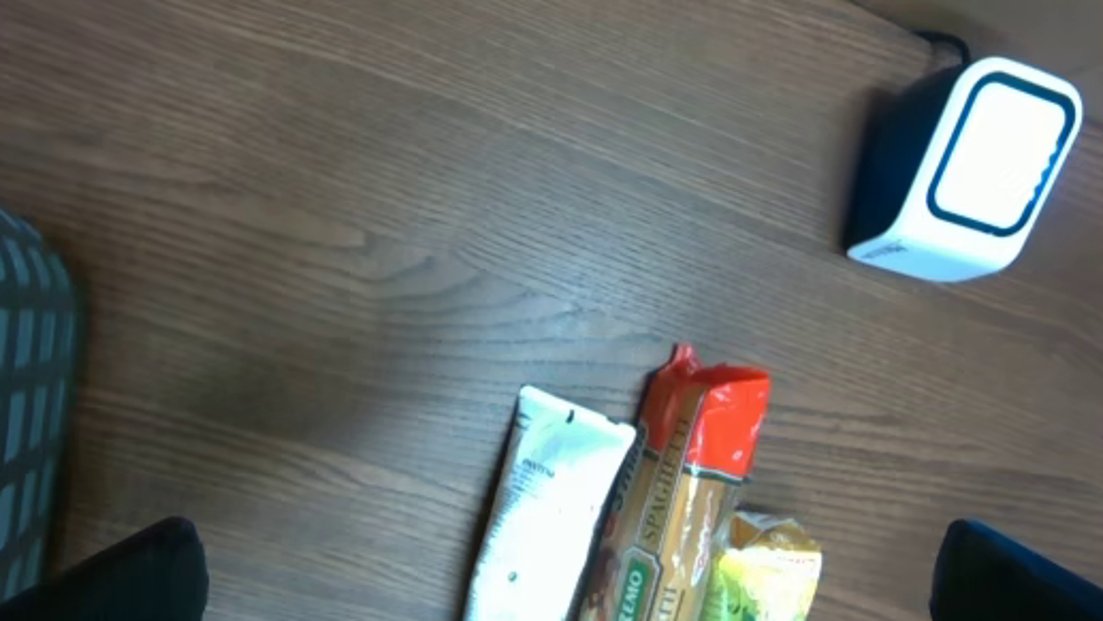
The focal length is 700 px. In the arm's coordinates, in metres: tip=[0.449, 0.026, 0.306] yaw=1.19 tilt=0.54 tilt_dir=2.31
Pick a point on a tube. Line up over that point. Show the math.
Tube: pixel (566, 442)
Where the gripper would land: (418, 382)
Offset right in the picture: about 0.077 m
Offset up in the picture: about -0.032 m
Picture right, in the arm's axes = (cos(yaw), sin(yaw)) = (cos(1.19), sin(1.19)) = (0.372, 0.928)
Picture up, in the arm's axes = (-sin(yaw), cos(yaw)) = (-0.928, 0.372)
Move = offset right * picture right + offset up * picture up = 0.077 * (0.372, 0.928) + (-0.032) * (-0.928, 0.372) = (0.058, 0.060) m
Target = tip + move = (0.449, 0.026) + (0.058, 0.060) = (0.507, 0.086) m
Length of the move = sqrt(0.058^2 + 0.060^2) = 0.083 m
Lined up to begin with (within 0.02 m)? 0.083 >= 0.02, so no
